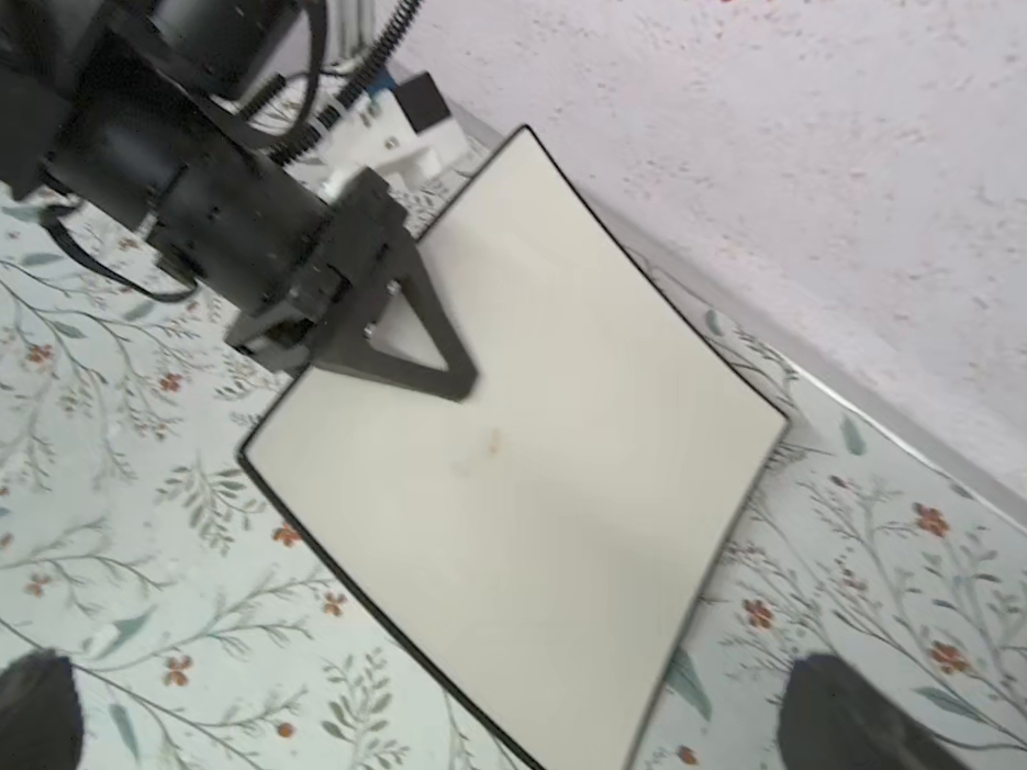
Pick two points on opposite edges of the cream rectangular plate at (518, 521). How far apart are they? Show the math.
Physical span ≈ 21.3 cm
Opposite edges: (402, 642), (696, 335)
Span in pixels = √((696 − 402)² + (642 − 335)²) = 425 px
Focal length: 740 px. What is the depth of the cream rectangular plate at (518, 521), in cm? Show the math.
Depth = focal length × physical span ÷ span in pixels = 740 × 21.3 ÷ 425 = 37.1 cm
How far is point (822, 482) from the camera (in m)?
0.429
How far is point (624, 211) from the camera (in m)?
0.631
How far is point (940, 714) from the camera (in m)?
0.342
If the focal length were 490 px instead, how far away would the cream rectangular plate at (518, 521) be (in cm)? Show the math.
Depth = focal length × physical span ÷ span in pixels = 490 × 21.3 ÷ 425 = 24.6 cm
